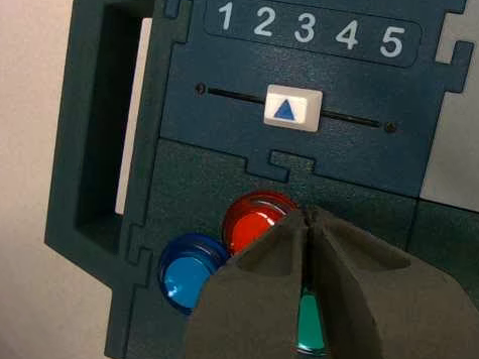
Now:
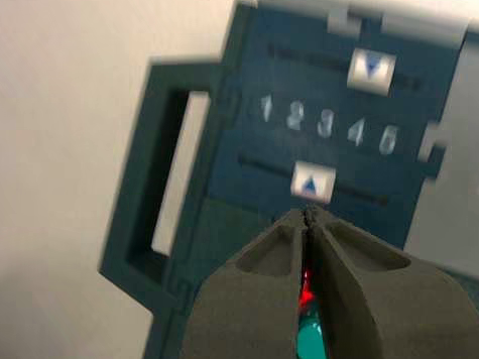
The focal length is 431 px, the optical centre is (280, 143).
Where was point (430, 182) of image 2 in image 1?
[453, 96]
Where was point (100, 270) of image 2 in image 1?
[45, 240]
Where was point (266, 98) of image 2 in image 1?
[225, 2]
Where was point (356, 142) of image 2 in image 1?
[348, 51]
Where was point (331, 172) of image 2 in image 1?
[315, 95]
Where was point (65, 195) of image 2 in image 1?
[32, 160]
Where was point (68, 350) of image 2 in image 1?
[54, 330]
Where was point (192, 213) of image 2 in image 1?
[145, 162]
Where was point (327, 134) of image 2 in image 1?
[308, 44]
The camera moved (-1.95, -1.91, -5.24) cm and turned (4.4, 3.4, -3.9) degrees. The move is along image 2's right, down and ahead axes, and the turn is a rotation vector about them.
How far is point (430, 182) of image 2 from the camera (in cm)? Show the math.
Same point in image 1: (453, 96)
Lens distortion: small
Without the rotation = (453, 96) rotated by (-4.4, -3.4, 3.9) degrees = (425, 141)
Disparity in y = 141 - 182 = -41 px
Pixels from centre = 141 - 143 = -2 px
Depth = (focal length * move down - pixels from centre * move ahead) / disparity = (431 * (-1.91) - (-2) * (-5.24)) / (-41) = (-823.21 - 10.48) / (-41) = -833.69 / (-41) = 20.3 cm
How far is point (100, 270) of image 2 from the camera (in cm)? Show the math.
Same point in image 1: (45, 240)
Lens distortion: small
Without the rotation = (45, 240) rotated by (-4.4, -3.4, 3.9) degrees = (-2, 261)
Disparity in x = -2 - 100 = -102 px
Pixels from centre = -2 - 280 = -282 px
Depth = (focal length * move right - pixels from centre * move ahead) / disparity = (431 * (-1.95) - (-282) * (-5.24)) / (-102) = (-840.45 - 1477.68) / (-102) = -2318.13 / (-102) = 22.7 cm
